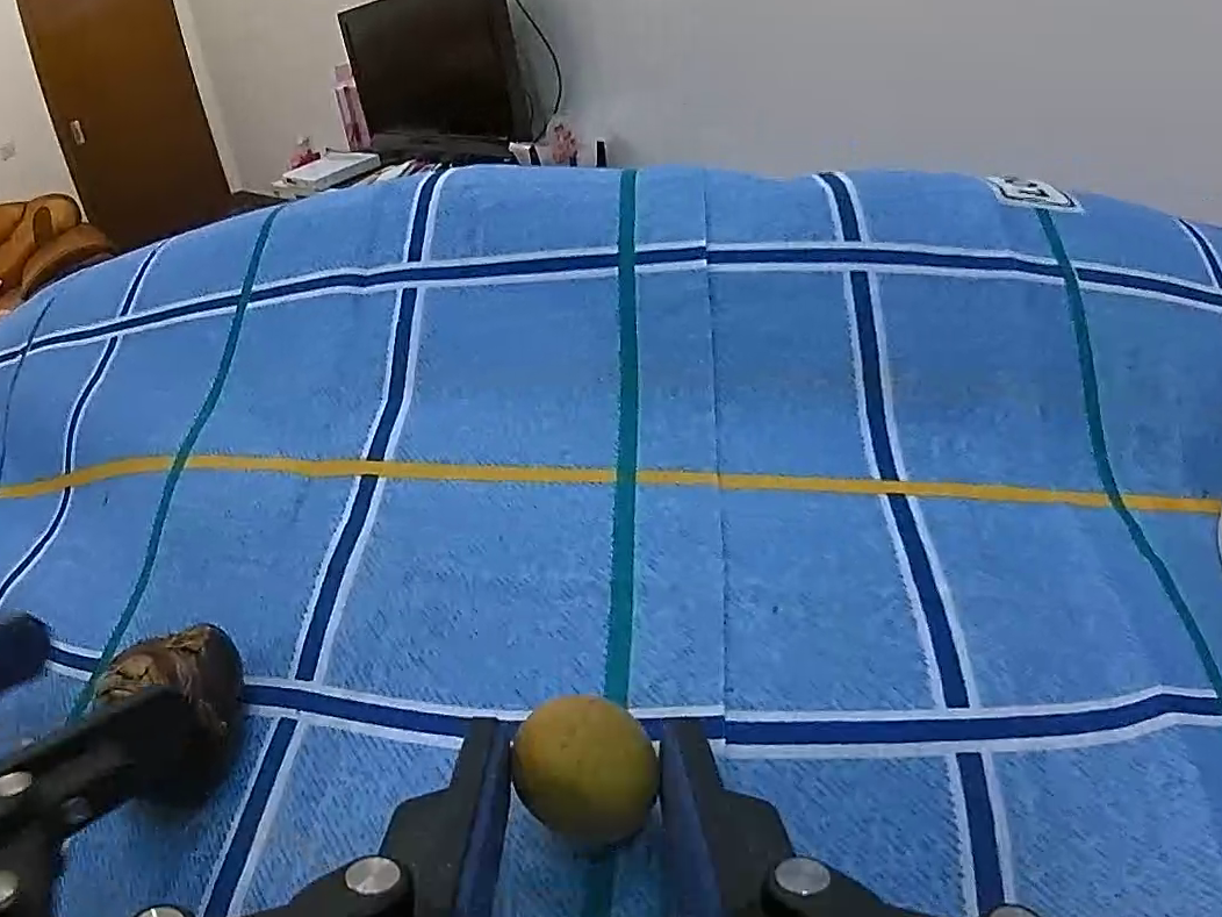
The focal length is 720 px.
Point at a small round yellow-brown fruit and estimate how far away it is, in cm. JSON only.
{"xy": [586, 767], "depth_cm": 11.4}
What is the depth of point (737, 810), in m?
0.092
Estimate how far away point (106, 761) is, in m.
0.109
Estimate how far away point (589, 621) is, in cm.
16.9
